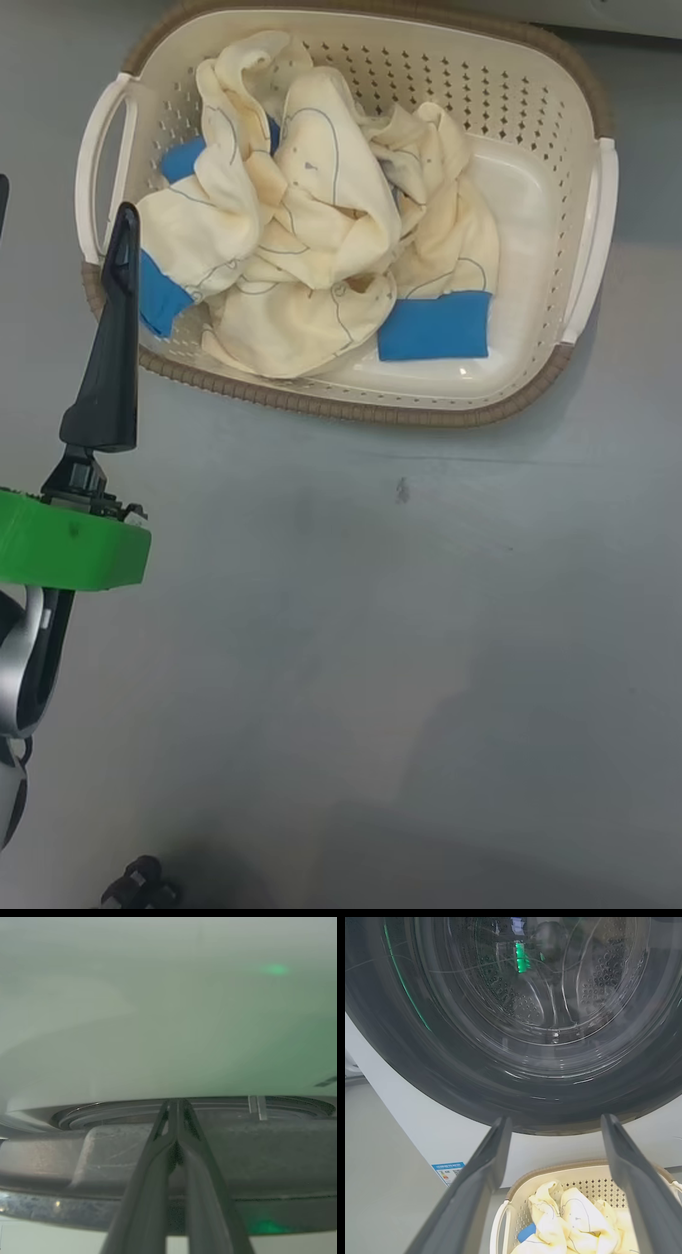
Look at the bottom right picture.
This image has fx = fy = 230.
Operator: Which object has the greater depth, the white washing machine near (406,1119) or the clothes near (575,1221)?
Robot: white washing machine
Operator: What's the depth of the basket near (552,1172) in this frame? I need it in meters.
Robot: 0.406
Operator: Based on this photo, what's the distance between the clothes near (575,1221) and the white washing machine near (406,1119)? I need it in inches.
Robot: 12.9
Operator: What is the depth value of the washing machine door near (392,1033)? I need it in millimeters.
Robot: 310
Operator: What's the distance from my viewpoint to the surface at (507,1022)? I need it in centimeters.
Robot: 35.9
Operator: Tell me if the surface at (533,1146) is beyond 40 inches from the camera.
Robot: No
